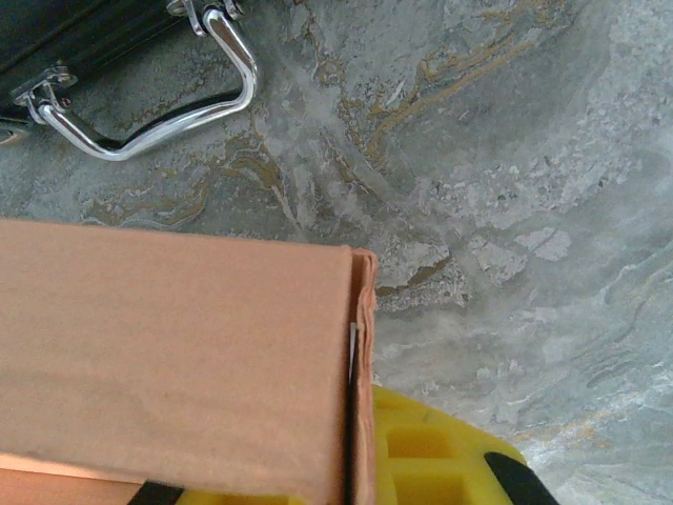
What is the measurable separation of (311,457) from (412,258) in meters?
0.108

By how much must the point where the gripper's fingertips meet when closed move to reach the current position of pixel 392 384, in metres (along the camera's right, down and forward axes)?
(0.022, 0.020, 0.080)

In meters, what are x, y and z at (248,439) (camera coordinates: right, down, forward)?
(-0.013, 0.028, 0.061)

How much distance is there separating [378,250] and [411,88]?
0.204ft

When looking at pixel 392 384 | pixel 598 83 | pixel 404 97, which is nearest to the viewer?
pixel 598 83

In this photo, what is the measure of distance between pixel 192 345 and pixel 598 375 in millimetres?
140

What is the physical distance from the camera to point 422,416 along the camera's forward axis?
0.248ft

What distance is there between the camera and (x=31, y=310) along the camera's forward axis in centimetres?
7.5

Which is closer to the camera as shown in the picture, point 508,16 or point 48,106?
point 508,16

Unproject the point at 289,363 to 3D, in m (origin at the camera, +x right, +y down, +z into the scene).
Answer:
(-0.008, 0.019, 0.069)

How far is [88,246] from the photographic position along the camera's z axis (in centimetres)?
8.5

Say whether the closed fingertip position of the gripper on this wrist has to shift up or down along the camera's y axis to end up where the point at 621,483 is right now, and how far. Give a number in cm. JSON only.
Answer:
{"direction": "down", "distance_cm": 4.7}

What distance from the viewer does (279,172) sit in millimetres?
175

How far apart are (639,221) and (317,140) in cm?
11.7

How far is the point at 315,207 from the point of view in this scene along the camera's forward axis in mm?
172

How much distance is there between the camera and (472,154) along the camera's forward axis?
14.6cm

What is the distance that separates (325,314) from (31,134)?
241 millimetres

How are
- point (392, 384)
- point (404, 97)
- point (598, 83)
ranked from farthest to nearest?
1. point (392, 384)
2. point (404, 97)
3. point (598, 83)

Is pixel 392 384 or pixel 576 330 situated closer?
pixel 576 330

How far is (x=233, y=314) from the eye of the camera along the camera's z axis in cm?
7.5

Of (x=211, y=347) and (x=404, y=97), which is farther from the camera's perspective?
(x=404, y=97)

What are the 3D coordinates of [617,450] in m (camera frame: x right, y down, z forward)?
(0.100, 0.070, 0.145)

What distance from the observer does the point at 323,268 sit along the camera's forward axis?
83 mm

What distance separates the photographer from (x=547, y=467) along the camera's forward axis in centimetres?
15.5

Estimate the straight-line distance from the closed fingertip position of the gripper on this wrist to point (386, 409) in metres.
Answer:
0.018

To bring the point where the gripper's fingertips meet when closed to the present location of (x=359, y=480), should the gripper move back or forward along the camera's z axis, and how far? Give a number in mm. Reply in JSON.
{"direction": "back", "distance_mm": 36}

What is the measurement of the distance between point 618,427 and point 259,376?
0.141m
